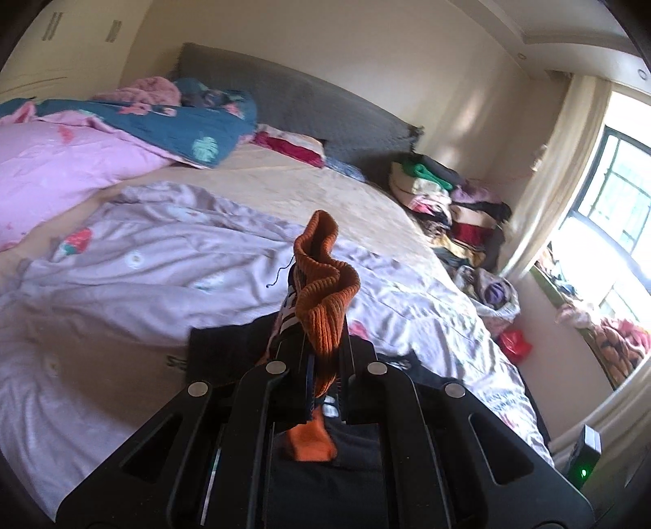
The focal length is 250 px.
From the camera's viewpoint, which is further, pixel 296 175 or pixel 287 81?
pixel 287 81

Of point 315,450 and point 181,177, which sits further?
point 181,177

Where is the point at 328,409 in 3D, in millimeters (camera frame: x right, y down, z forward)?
(5, 197, 285)

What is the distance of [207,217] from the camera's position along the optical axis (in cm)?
50.1

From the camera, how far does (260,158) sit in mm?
1197

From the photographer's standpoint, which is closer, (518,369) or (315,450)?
(315,450)

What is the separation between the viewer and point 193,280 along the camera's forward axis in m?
0.37

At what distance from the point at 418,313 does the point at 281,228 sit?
16.07 inches

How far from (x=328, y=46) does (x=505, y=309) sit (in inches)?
95.88

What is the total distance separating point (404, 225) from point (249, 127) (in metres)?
0.95

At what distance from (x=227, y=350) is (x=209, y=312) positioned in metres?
0.08

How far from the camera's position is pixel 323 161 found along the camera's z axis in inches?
63.65

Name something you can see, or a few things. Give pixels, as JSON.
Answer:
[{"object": "window", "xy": [610, 195]}]

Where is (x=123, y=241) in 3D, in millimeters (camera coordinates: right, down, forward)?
(-368, -33, 348)

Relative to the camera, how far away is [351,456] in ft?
0.75

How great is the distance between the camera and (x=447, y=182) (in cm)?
161.5

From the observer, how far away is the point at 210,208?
0.56m

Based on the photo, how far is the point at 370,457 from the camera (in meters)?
0.24
